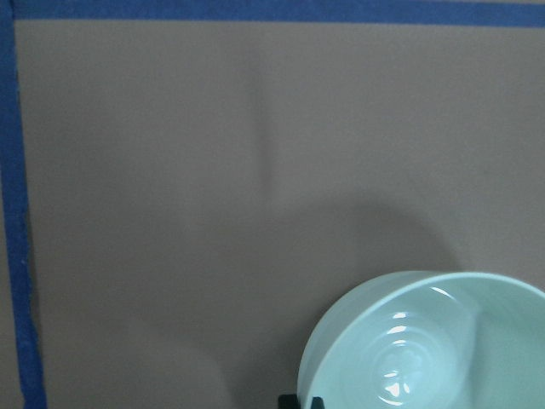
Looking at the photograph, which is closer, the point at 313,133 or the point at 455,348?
the point at 313,133

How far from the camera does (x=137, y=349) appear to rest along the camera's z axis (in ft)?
0.563

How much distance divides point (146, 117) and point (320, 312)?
0.368 feet

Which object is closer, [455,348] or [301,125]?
[301,125]

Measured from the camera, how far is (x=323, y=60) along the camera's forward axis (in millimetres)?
163

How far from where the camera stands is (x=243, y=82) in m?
0.162

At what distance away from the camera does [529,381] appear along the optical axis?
0.567 feet

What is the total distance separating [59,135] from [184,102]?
0.051 m

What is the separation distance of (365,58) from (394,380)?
0.146 metres

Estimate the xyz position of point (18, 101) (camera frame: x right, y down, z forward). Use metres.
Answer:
(-0.100, -0.041, 0.155)

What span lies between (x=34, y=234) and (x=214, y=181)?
0.251 feet

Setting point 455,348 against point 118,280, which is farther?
point 455,348

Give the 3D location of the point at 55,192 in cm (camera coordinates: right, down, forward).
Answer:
(-8.8, -0.6, 16.0)

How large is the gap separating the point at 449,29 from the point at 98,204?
16.4 centimetres

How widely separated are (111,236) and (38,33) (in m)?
0.084

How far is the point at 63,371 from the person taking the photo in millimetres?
170

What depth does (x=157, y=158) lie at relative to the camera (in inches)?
6.41

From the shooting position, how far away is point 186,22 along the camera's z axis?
0.515 ft

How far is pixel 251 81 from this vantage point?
0.162m

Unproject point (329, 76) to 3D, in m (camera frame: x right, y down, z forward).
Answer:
(0.023, -0.054, 0.165)

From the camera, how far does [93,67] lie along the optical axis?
0.156 m
